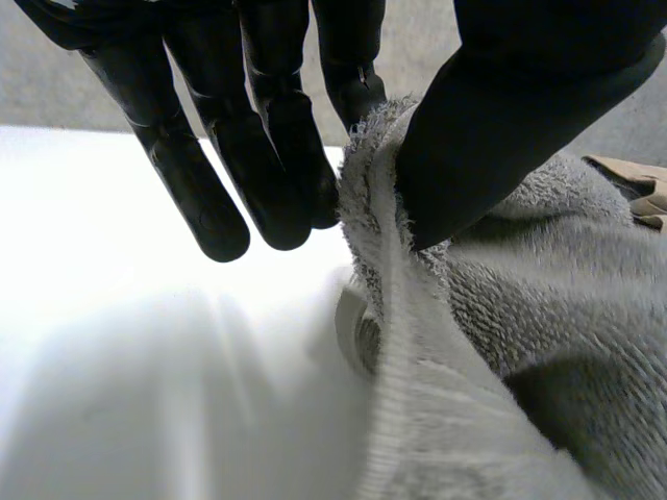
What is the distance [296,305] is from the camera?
0.297 m

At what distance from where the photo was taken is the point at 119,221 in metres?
0.350

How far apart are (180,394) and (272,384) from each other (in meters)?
0.050

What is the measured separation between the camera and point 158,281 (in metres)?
0.285

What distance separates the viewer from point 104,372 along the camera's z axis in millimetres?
215

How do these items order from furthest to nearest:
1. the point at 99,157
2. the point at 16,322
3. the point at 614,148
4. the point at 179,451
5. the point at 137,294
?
the point at 614,148 > the point at 99,157 > the point at 137,294 > the point at 16,322 > the point at 179,451

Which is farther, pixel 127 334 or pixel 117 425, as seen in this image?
pixel 127 334

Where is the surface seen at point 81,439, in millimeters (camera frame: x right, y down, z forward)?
(-116, 85, 186)

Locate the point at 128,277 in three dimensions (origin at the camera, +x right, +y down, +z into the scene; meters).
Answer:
(-0.143, 0.017, 0.283)

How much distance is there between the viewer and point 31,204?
1.160 feet

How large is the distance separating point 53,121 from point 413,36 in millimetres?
566

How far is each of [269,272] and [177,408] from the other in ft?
0.440

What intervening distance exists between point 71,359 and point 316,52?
580 mm

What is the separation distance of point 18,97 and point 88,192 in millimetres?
266

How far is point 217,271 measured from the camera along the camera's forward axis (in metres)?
0.310

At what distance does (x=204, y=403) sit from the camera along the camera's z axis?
8.44 inches

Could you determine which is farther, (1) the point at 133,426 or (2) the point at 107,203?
(2) the point at 107,203

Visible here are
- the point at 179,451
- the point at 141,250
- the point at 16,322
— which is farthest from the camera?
the point at 141,250

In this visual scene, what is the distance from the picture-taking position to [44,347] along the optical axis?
8.64 inches

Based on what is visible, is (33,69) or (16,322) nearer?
(16,322)

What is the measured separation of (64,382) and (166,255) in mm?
127

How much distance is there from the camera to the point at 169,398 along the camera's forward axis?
0.211 meters

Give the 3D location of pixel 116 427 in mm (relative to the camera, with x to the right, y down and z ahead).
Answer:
(-104, 83, 193)
